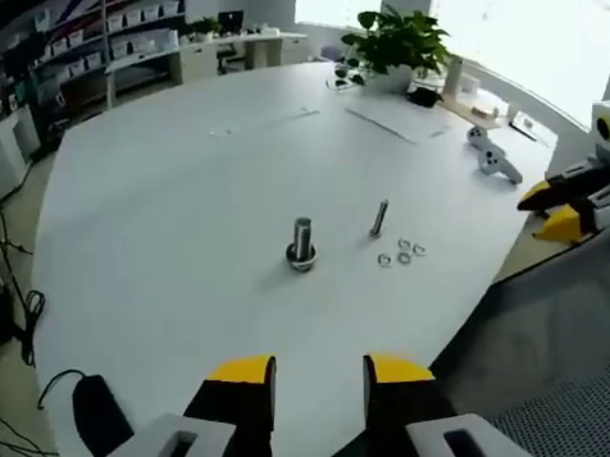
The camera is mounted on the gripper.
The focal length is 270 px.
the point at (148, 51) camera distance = 224.4 centimeters
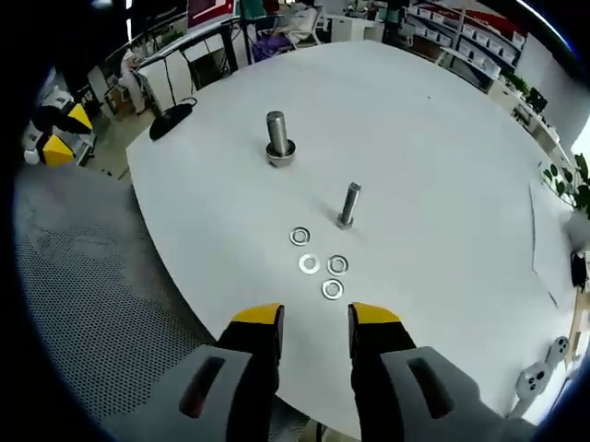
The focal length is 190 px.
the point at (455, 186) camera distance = 21.5 centimeters
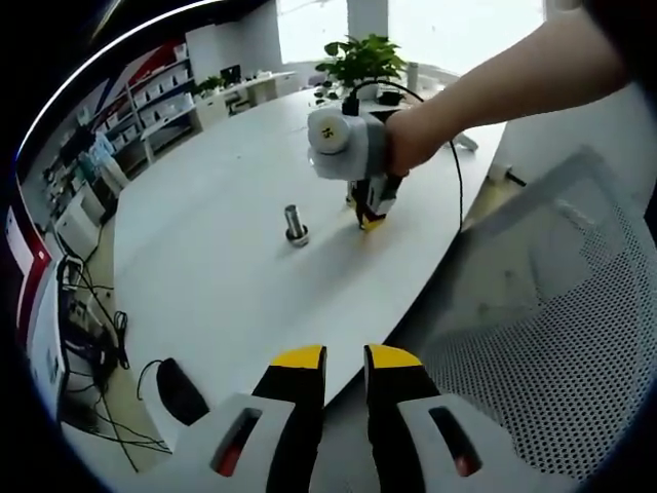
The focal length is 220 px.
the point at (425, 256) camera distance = 31.5 centimeters
